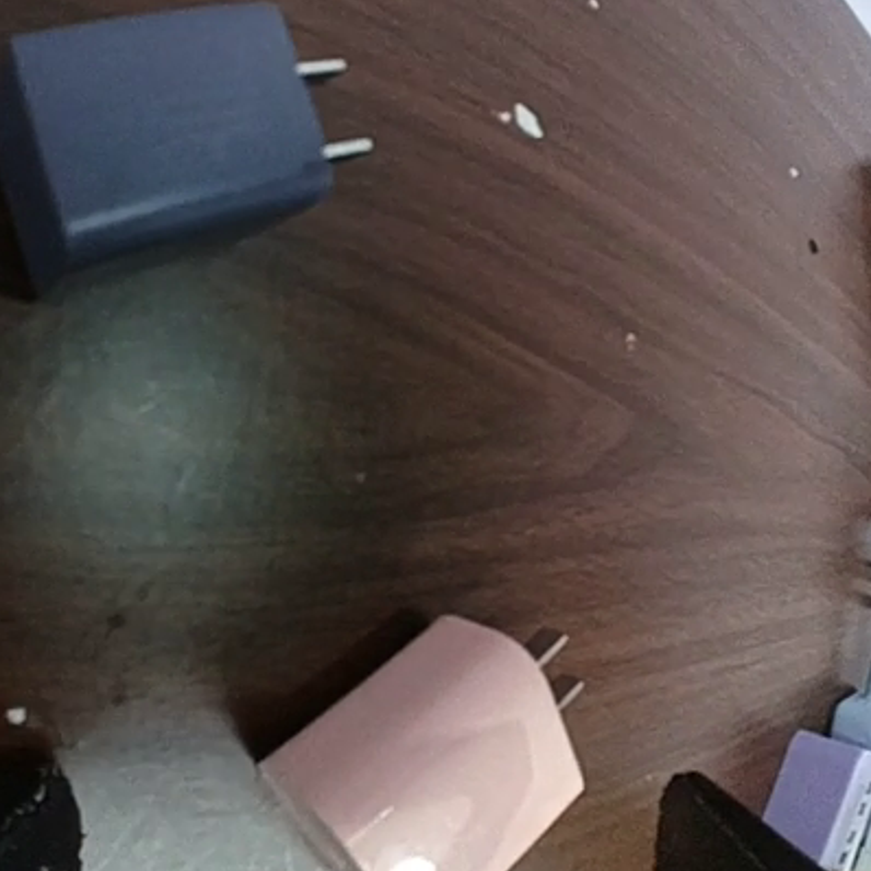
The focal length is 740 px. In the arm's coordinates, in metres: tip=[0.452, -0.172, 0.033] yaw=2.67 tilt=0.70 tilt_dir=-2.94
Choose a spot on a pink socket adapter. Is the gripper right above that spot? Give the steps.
Pink socket adapter: at (436, 773)
Spot straight below the gripper: (362, 816)
Gap right in the picture: about 0.012 m
Gap up in the picture: about 0.004 m
Picture right, in the arm's axes = (cos(yaw), sin(yaw)) = (cos(2.67), sin(2.67)) = (-0.891, 0.454)
Picture up, in the arm's axes = (-sin(yaw), cos(yaw)) = (-0.454, -0.891)
Move = gap right * picture right + gap up * picture up = 0.012 * (-0.891, 0.454) + 0.004 * (-0.454, -0.891) = (-0.013, 0.002) m
Target = tip + move = (0.452, -0.172) + (-0.013, 0.002) = (0.439, -0.170) m
Distance to move = sqrt((-0.013)^2 + 0.002^2) = 0.013 m
Lined up (within 0.02 m)? 0.013 < 0.02, so yes
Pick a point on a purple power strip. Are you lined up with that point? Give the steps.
Purple power strip: at (826, 795)
Spot straight below the gripper: (362, 816)
Gap right in the picture: about 0.210 m
Gap up in the picture: about -0.080 m, ignoring height (the point only appears above the landing spot because of the viewpoint)
Picture right, in the arm's axes = (cos(yaw), sin(yaw)) = (cos(2.67), sin(2.67)) = (-0.891, 0.454)
Picture up, in the arm's axes = (-sin(yaw), cos(yaw)) = (-0.454, -0.891)
Move = gap right * picture right + gap up * picture up = 0.210 * (-0.891, 0.454) + (-0.080) * (-0.454, -0.891) = (-0.151, 0.167) m
Target = tip + move = (0.452, -0.172) + (-0.151, 0.167) = (0.301, -0.005) m
Distance to move = sqrt((-0.151)^2 + 0.167^2) = 0.225 m
Lined up (within 0.02 m)? 0.225 >= 0.02, so no
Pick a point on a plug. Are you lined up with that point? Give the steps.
Plug: at (158, 128)
Spot straight below the gripper: (362, 816)
Gap right in the picture: about -0.031 m
Gap up in the picture: about 0.087 m
Picture right, in the arm's axes = (cos(yaw), sin(yaw)) = (cos(2.67), sin(2.67)) = (-0.891, 0.454)
Picture up, in the arm's axes = (-sin(yaw), cos(yaw)) = (-0.454, -0.891)
Move = gap right * picture right + gap up * picture up = -0.031 * (-0.891, 0.454) + 0.087 * (-0.454, -0.891) = (-0.012, -0.092) m
Target = tip + move = (0.452, -0.172) + (-0.012, -0.092) = (0.440, -0.264) m
Distance to move = sqrt((-0.012)^2 + (-0.092)^2) = 0.093 m
Lined up (within 0.02 m)? 0.093 >= 0.02, so no
